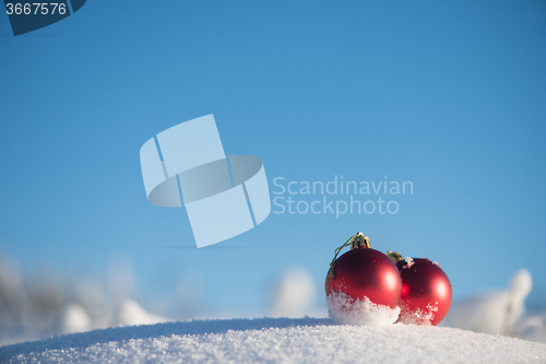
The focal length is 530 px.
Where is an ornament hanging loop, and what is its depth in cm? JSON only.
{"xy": [354, 245], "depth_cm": 45.8}
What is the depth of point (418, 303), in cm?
45.7
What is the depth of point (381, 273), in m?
0.417
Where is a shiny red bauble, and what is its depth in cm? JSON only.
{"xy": [366, 277], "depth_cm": 41.4}
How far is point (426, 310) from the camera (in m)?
0.460
